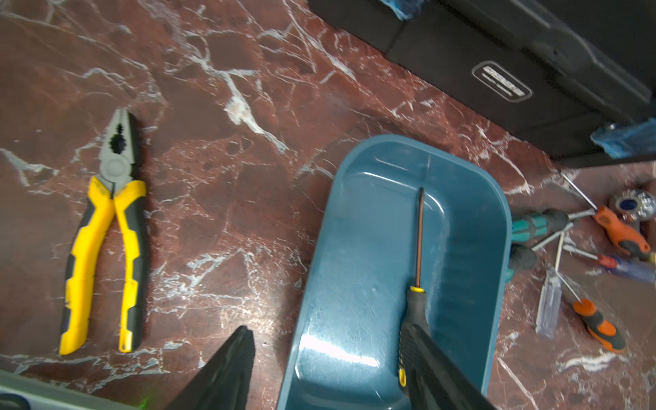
**Operator check: the shallow teal plastic storage box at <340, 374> left or right of TCP?**
right

**how far sideways is the black-and-yellow screwdriver at <415, 311> from the tool tip
Round it. Don't use digits.**
right nine centimetres

**How far forward along the gripper's axis does the black-and-yellow screwdriver at <415, 311> sit relative to the gripper's fingertips? Round it. Don't use digits.**
nine centimetres

